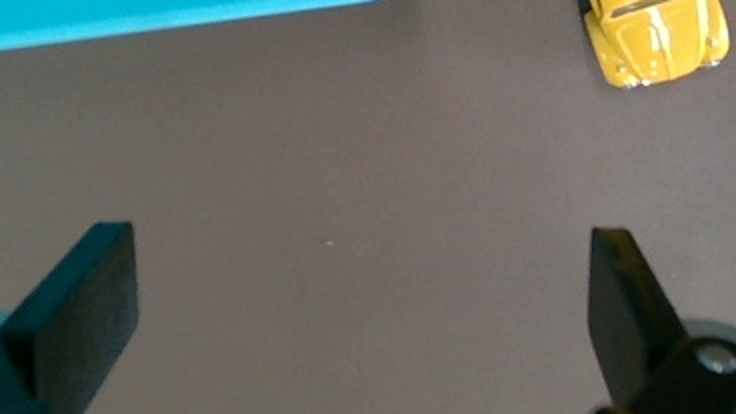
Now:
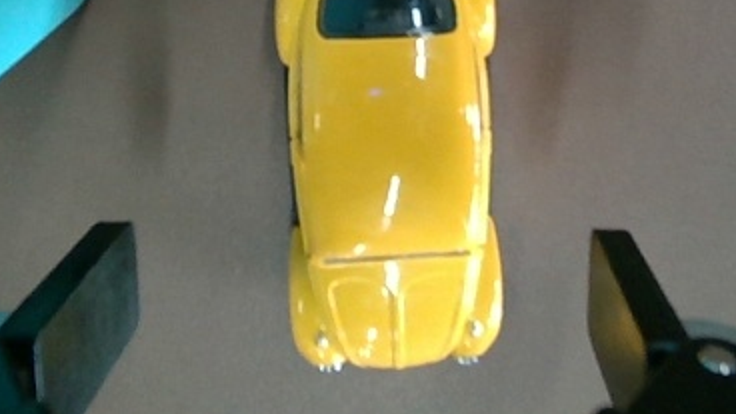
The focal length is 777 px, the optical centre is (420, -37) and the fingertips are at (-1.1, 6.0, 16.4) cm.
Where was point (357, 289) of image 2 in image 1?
[634, 30]
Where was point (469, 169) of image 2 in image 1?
out of view
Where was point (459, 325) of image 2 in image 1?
[701, 40]
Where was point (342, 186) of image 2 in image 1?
out of view
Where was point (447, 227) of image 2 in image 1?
out of view
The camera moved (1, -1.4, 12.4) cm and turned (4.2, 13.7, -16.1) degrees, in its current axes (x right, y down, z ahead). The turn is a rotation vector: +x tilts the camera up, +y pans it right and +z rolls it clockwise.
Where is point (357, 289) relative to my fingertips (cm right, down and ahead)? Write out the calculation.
In image 1: (634, 30)
Lens distortion: small
With the camera's turn undone = (634, 30) rotated by (-4.2, -13.7, 16.1) degrees = (413, 114)
Shift in y = 114 - 289 = -175 px
Pixels from centre = 114 - (-37) = 151 px
Depth = (focal length * move down - pixels from centre * move ahead) / shift = (777 * (-1.4) - 151 * 12.4) / (-175) = (-1087.8 - 1872.4) / (-175) = -2960.2 / (-175) = 16.9 cm
Right of the camera = (x - centre x) * depth / focal length = (357 - 420) * 16.9 / 777 = -1.4 cm
Down from the camera = (y - centre y) * depth / focal length = (289 - (-37)) * 16.9 / 777 = 7.1 cm
Offset = (right, down, depth) - fingertips = (-1.4, 7.1, 16.9) - (-1.1, 6.0, 16.4) = (-0.3, 1.1, 0.5) cm
Between the fingers? maybe
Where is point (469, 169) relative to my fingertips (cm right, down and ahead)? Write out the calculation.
In image 1: out of view, so can't triangulate
Estimated depth: about 16.6 cm
Right of the camera = (x - centre x) * depth / focal length = (469 - 420) * 16.6 / 777 = 1.0 cm
Down from the camera = (y - centre y) * depth / focal length = (169 - (-37)) * 16.6 / 777 = 4.4 cm
Offset = (right, down, depth) - fingertips = (1.0, 4.4, 16.6) - (-1.1, 6.0, 16.4) = (2.1, -1.6, 0.2) cm
Between the fingers? maybe
